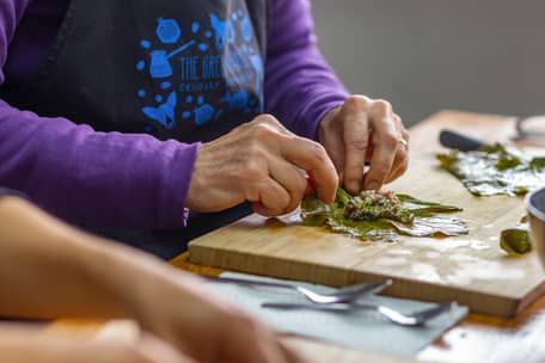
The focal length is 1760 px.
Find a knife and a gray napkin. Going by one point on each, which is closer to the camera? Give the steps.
Knife: at (459, 141), depth ≈ 245.7 cm
Gray napkin: at (340, 322), depth ≈ 172.8 cm
Compare the depths: 172.8 < 245.7
Closer to the camera: gray napkin
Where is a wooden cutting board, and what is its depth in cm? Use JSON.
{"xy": [404, 258], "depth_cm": 188.6}
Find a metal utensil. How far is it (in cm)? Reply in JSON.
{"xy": [372, 307], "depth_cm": 176.1}
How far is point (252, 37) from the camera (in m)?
2.369
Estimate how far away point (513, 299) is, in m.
1.775
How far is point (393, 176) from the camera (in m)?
2.235
